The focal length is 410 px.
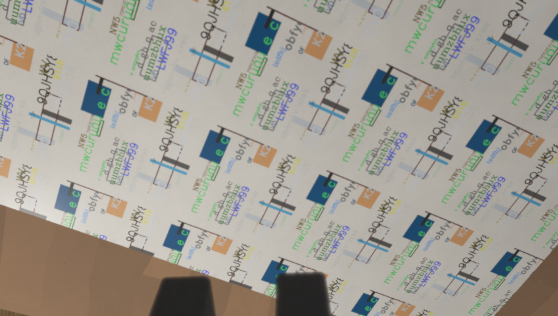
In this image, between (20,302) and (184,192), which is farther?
(20,302)

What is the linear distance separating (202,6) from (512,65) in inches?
4.92

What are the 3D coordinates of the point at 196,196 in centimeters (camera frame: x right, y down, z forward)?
(-3.8, 1.8, 18.9)

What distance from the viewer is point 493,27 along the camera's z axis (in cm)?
15.9

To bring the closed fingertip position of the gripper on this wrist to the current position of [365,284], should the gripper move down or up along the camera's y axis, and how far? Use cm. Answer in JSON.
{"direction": "down", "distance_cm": 3.4}

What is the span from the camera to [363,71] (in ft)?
0.54

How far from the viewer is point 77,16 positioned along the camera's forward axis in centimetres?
15.6

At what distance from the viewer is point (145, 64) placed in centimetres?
16.4

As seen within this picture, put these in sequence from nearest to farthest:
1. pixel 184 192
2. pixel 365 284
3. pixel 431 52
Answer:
pixel 431 52
pixel 184 192
pixel 365 284

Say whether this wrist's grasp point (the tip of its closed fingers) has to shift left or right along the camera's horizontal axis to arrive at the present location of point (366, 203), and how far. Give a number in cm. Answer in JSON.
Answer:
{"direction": "right", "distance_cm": 4.8}

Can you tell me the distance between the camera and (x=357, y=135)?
17.7cm

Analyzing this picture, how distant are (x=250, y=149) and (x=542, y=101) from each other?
0.12m

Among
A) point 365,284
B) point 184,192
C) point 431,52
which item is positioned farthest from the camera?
point 365,284

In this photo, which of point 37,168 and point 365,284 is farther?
point 365,284

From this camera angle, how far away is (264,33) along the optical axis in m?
0.16

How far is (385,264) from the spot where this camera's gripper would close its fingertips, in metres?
0.13

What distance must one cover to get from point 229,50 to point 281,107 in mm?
31

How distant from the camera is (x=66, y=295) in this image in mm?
213

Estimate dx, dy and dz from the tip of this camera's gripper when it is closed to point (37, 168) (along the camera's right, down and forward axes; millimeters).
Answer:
(-100, -26, 93)

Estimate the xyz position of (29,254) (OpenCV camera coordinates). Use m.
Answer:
(-0.122, 0.047, 0.202)

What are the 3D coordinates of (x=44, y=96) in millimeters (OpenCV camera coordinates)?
(-96, -25, 169)

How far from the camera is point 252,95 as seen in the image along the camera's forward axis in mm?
169

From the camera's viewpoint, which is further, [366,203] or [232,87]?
[366,203]

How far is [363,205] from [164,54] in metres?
0.11

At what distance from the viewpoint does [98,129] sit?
17.5 centimetres

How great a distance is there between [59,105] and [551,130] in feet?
0.69

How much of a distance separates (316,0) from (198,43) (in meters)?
0.05
